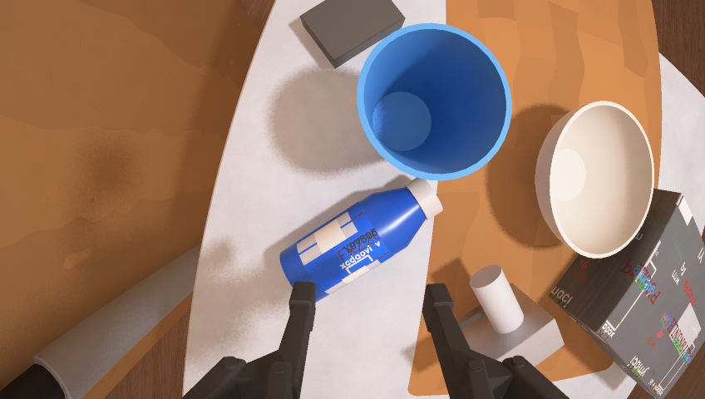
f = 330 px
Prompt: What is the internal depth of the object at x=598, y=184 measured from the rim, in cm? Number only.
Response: 6

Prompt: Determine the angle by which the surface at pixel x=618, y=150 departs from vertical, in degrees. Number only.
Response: 30

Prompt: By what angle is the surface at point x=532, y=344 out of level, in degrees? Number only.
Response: 0

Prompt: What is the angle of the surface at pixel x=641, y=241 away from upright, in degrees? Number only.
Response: 0

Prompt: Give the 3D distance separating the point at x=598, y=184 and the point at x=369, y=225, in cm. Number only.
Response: 21

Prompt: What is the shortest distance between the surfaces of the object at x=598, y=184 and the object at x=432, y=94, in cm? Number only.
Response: 6

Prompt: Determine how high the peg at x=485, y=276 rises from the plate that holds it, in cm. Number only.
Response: 5

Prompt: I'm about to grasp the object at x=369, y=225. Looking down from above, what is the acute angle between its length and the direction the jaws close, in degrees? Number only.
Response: 35

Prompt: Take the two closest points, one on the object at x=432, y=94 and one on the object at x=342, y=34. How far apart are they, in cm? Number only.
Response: 3

